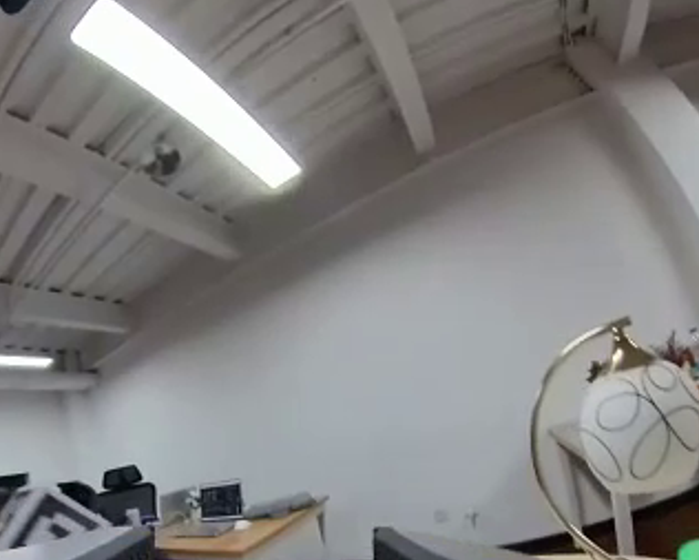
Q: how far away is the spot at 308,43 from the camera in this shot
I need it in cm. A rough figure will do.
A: About 182 cm.
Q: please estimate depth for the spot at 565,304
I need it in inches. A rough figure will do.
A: About 78 in.
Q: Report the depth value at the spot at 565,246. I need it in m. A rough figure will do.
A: About 2.08 m.
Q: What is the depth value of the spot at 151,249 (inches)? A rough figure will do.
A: About 106 in.
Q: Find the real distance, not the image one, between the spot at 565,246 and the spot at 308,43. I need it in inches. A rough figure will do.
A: About 75 in.
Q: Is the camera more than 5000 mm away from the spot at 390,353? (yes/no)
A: No.
